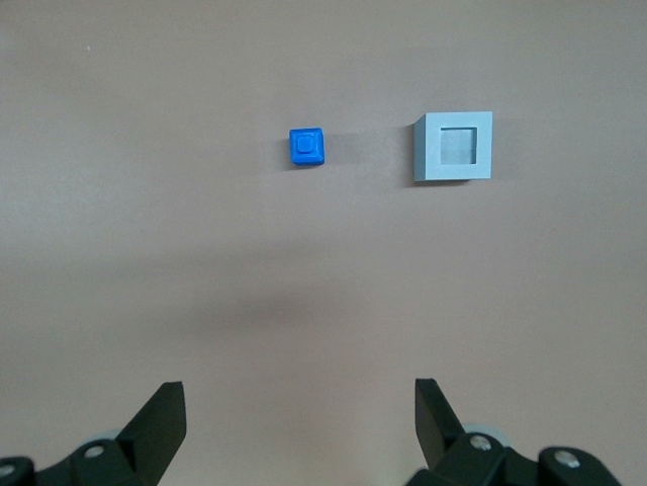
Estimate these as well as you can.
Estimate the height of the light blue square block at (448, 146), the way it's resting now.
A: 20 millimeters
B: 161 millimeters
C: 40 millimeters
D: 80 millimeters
D: 80 millimeters
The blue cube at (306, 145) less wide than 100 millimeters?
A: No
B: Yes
B: Yes
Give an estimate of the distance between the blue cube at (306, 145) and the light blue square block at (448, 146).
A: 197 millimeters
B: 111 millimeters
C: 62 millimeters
A: 197 millimeters
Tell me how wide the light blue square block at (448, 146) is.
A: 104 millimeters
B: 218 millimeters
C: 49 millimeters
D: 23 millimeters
A: 104 millimeters
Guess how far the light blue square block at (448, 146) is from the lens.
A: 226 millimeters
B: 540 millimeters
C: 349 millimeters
B: 540 millimeters
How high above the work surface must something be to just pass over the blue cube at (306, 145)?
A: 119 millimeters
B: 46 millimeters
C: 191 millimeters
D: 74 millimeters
D: 74 millimeters
